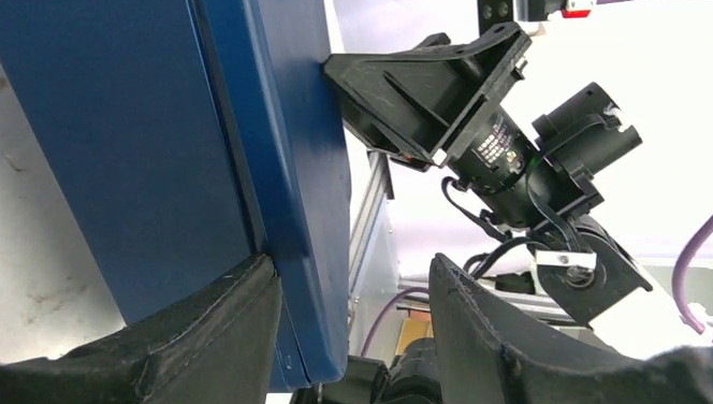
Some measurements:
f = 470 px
How far is the spot at pixel 170,237 from me, looking through this camera? Roughly is fine.
Answer: The spot at pixel 170,237 lies at roughly 15 centimetres from the camera.
Pick the nearer of the spot at pixel 264,271 and the spot at pixel 434,363.
Answer: In this photo, of the spot at pixel 264,271 and the spot at pixel 434,363, the one closer to the camera is the spot at pixel 264,271.
Depth to the spot at pixel 638,350, please. Roughly is fine.
Answer: Relative to the camera, the spot at pixel 638,350 sits at a depth of 34 centimetres.
Depth estimate for the spot at pixel 112,135, please. Roughly is fine.
Answer: Seen from the camera, the spot at pixel 112,135 lies at a depth of 13 centimetres.
